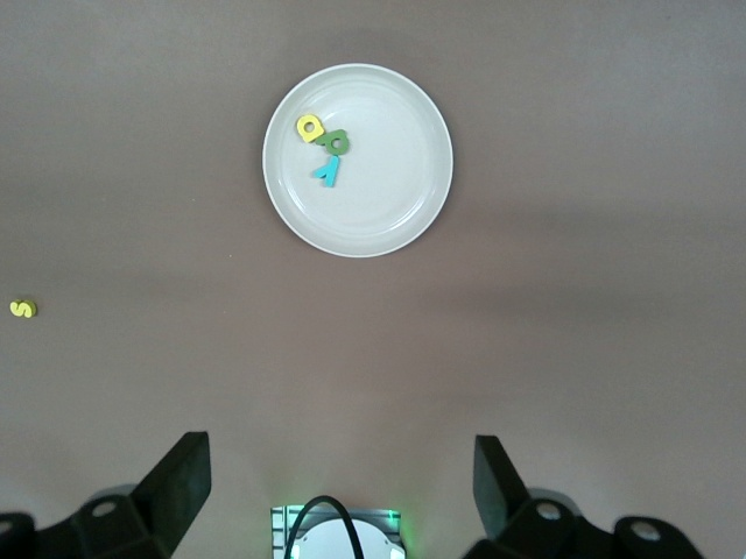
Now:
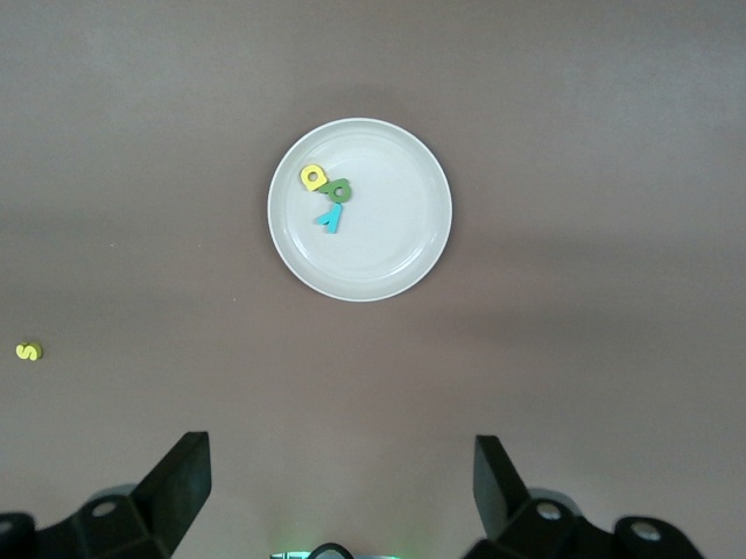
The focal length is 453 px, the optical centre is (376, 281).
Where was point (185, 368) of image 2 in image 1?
[182, 326]
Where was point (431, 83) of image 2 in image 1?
[433, 26]
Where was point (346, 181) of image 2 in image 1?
[344, 132]
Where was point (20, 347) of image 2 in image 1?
[14, 304]
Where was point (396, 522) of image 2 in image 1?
[394, 477]
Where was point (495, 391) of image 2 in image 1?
[494, 349]
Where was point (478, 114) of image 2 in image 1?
[482, 61]
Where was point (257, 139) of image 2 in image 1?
[250, 86]
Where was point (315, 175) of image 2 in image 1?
[311, 125]
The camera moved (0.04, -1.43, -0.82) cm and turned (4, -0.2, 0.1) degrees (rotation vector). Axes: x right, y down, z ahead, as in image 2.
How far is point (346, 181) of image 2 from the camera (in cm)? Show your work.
Same point in image 1: (344, 132)
Lens distortion: small
Without the rotation = (344, 132) rotated by (-4, 0.2, -0.1) degrees = (346, 166)
Shift in y = 166 - 181 = -15 px
Pixels from centre = 166 - 281 = -115 px
Depth = (focal length × move down - pixels from centre × move ahead) / shift = (453 × (-1.43) - (-115) × (-0.82)) / (-15) = (-647.79 - 94.3) / (-15) = -742.09 / (-15) = 49.5 cm
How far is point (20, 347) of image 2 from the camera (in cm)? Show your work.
Same point in image 1: (14, 304)
Lens distortion: small
Without the rotation = (14, 304) rotated by (-4, 0.2, -0.1) degrees = (14, 336)
Shift in y = 336 - 347 = -11 px
Pixels from centre = 336 - 281 = 55 px
Depth = (focal length × move down - pixels from centre × move ahead) / shift = (453 × (-1.43) - 55 × (-0.82)) / (-11) = (-647.79 - (-45.1)) / (-11) = -602.69 / (-11) = 54.8 cm
